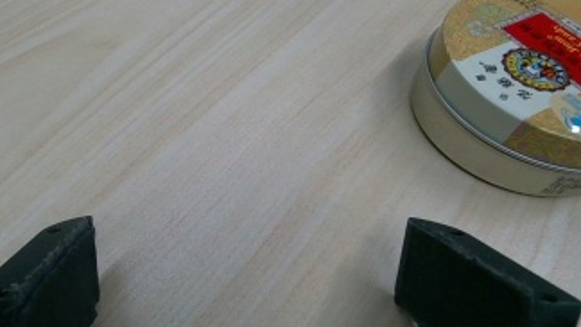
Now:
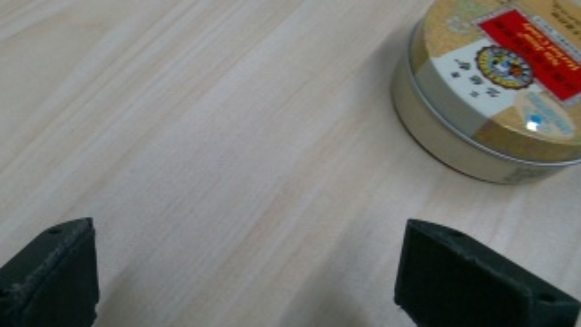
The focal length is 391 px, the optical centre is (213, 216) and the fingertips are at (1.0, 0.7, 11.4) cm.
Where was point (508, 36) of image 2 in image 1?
[537, 39]
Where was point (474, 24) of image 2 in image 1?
[498, 27]
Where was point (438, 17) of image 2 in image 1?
[458, 21]
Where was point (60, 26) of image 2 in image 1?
[68, 44]
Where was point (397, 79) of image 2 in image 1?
[416, 89]
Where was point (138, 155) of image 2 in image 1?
[142, 168]
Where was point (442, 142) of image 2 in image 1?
[469, 152]
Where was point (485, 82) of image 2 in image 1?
[515, 84]
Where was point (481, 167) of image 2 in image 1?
[516, 178]
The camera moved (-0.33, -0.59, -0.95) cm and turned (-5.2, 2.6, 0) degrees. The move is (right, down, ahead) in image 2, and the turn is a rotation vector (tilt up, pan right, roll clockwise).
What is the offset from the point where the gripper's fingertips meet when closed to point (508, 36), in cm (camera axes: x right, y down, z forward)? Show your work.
In image 1: (537, 39)
Lens distortion: small
With the camera's turn undone = (537, 39) rotated by (5.2, -2.6, 0) degrees = (522, 2)
Shift in y = 2 − 36 = -34 px
Pixels from centre = 2 − 216 = -214 px
Depth = (focal length × move down − pixels from centre × move ahead) / shift = (391 × (-0.59) − (-214) × (-0.95)) / (-34) = (-230.69 − 203.3) / (-34) = -433.99 / (-34) = 12.8 cm
Right of the camera = (x − centre x) × depth / focal length = (508 − 213) × 12.8 / 391 = 9.7 cm
Down from the camera = (y − centre y) × depth / focal length = (36 − 216) × 12.8 / 391 = -5.9 cm
From the fingertips = (right, down, depth) − fingertips = (9.7, -5.9, 12.8) − (1.0, 0.7, 11.4) = (8.7, -6.6, 1.4) cm
Would the fingertips close on that exact spot? no
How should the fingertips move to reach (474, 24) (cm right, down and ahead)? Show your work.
In image 1: (498, 27)
Lens distortion: small
With the camera's turn undone = (498, 27) rotated by (5.2, -2.6, 0) degrees = (485, -12)
Shift in y = -12 − 24 = -36 px
Pixels from centre = -12 − 216 = -228 px
Depth = (focal length × move down − pixels from centre × move ahead) / shift = (391 × (-0.59) − (-228) × (-0.95)) / (-36) = (-230.69 − 216.6) / (-36) = -447.29 / (-36) = 12.4 cm
Right of the camera ≈ 8.4 cm
Down from the camera ≈ -6.2 cm
From the fingertips = (right, down, depth) − fingertips = (8.4, -6.2, 12.4) − (1.0, 0.7, 11.4) = (7.4, -6.9, 1.0) cm
Would the fingertips close on that exact spot? no
